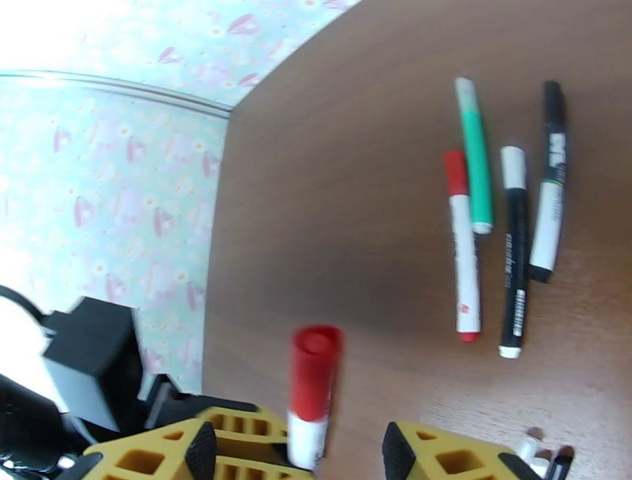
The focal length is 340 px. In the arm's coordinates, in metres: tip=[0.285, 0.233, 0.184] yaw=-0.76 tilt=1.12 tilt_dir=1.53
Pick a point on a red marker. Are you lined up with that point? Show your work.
Red marker: pixel (317, 343)
Going straight down, the gripper lands at: (511, 373)
Gap right in the image ≈ -0.006 m
Gap up in the image ≈ 0.027 m
Image right, in the arm's axes = (cos(yaw), sin(yaw)) = (cos(-0.76), sin(-0.76)) = (0.725, -0.689)
Image up, in the arm's axes = (-sin(yaw), cos(yaw)) = (0.689, 0.725)
Move = gap right × image right + gap up × image up = -0.006 × (0.725, -0.689) + 0.027 × (0.689, 0.725) = (0.014, 0.024) m
Target = tip + move = (0.285, 0.233) + (0.014, 0.024) = (0.299, 0.257) m
Length of the move = √(0.014² + 0.024²) = 0.028 m
Lined up (within 0.02 m)? 0.028 ≥ 0.02, so no
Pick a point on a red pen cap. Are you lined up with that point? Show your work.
Red pen cap: pixel (455, 157)
Going straight down, the gripper lands at: (511, 373)
Gap right in the image ≈ -0.014 m
Gap up in the image ≈ 0.163 m
Image right, in the arm's axes = (cos(yaw), sin(yaw)) = (cos(-0.76), sin(-0.76)) = (0.725, -0.689)
Image up, in the arm's axes = (-sin(yaw), cos(yaw)) = (0.689, 0.725)
Move = gap right × image right + gap up × image up = -0.014 × (0.725, -0.689) + 0.163 × (0.689, 0.725) = (0.102, 0.128) m
Target = tip + move = (0.285, 0.233) + (0.102, 0.128) = (0.387, 0.361) m
Length of the move = √(0.102² + 0.128²) = 0.164 m
Lined up (within 0.02 m)? 0.164 ≥ 0.02, so no
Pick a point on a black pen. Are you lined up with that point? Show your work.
Black pen: pixel (512, 157)
Going straight down, the gripper lands at: (511, 373)
Gap right in the image ≈ 0.033 m
Gap up in the image ≈ 0.144 m
Image right, in the arm's axes = (cos(yaw), sin(yaw)) = (cos(-0.76), sin(-0.76)) = (0.725, -0.689)
Image up, in the arm's axes = (-sin(yaw), cos(yaw)) = (0.689, 0.725)
Move = gap right × image right + gap up × image up = 0.033 × (0.725, -0.689) + 0.144 × (0.689, 0.725) = (0.123, 0.082) m
Target = tip + move = (0.285, 0.233) + (0.123, 0.082) = (0.408, 0.315) m
Length of the move = √(0.123² + 0.082²) = 0.148 m
Lined up (within 0.02 m)? 0.148 ≥ 0.02, so no
